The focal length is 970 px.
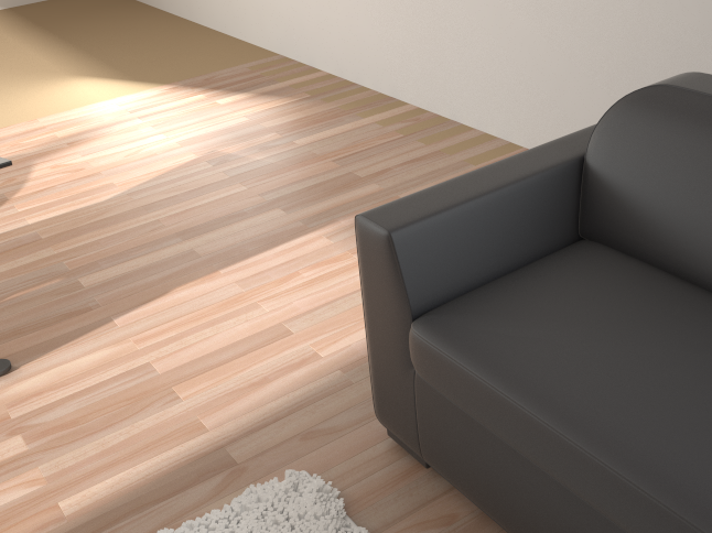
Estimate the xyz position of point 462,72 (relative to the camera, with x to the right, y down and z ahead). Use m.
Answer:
(0.50, -0.90, 4.45)

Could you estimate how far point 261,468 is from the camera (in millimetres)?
2601

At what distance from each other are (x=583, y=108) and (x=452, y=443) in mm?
1994

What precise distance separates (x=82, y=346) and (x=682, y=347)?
1922 mm

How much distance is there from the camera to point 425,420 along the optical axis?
7.80ft

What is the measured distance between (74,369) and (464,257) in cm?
138

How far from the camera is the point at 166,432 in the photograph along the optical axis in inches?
109

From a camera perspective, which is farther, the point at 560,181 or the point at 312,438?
the point at 312,438

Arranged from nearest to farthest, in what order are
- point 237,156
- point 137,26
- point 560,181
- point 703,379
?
point 703,379
point 560,181
point 237,156
point 137,26

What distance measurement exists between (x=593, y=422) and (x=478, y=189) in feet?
2.33

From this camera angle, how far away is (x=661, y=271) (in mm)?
2309

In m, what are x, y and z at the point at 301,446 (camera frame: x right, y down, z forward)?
(-0.14, 0.46, 2.66)

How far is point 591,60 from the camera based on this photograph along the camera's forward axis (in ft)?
12.2

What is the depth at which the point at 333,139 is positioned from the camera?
4.58 m

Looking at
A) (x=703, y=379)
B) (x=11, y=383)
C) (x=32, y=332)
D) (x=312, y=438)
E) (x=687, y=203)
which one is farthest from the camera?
(x=32, y=332)

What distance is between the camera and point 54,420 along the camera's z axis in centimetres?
287

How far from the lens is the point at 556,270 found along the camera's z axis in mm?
2368

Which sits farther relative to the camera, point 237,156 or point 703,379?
point 237,156

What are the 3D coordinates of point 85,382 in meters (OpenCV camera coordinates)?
(-0.80, 0.34, 3.01)

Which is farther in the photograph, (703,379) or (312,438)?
(312,438)

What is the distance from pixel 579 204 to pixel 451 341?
605 mm

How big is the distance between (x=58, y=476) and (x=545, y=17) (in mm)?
2485

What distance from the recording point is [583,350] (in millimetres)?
2067
